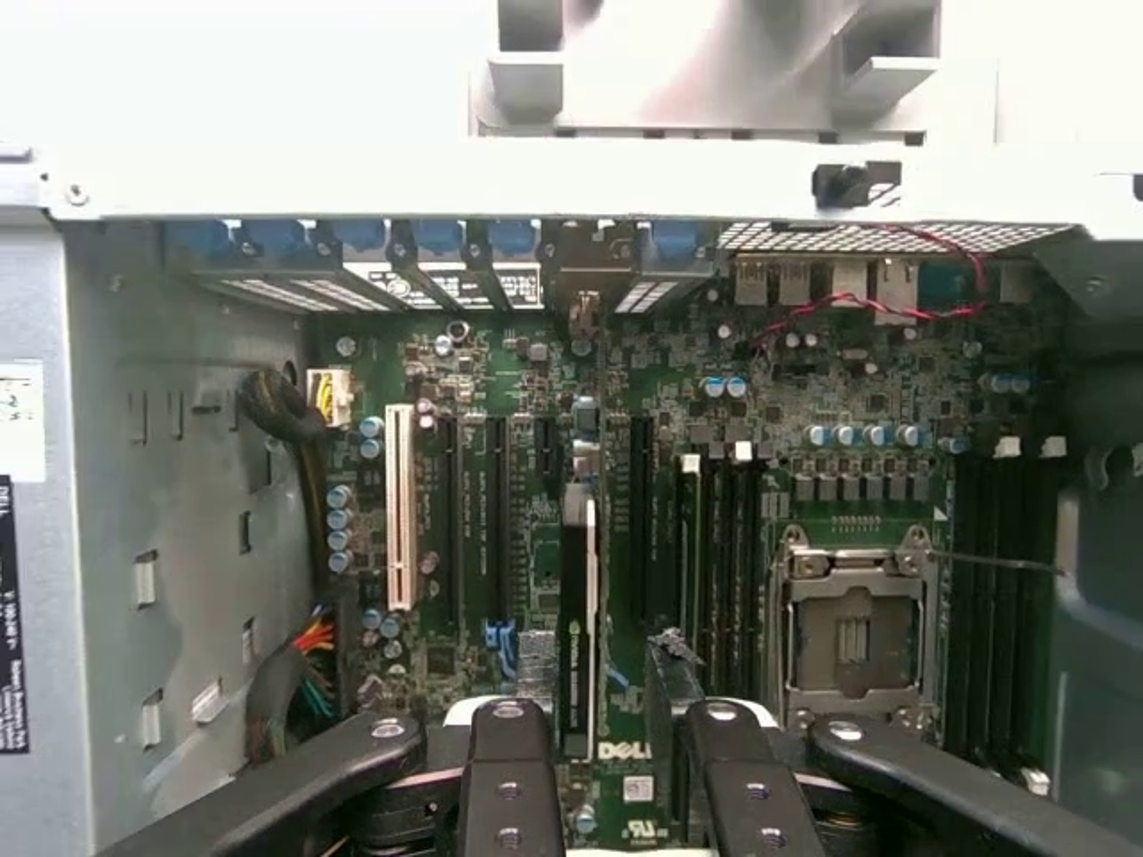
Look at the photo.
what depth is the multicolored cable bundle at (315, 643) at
approx. 10.7 inches
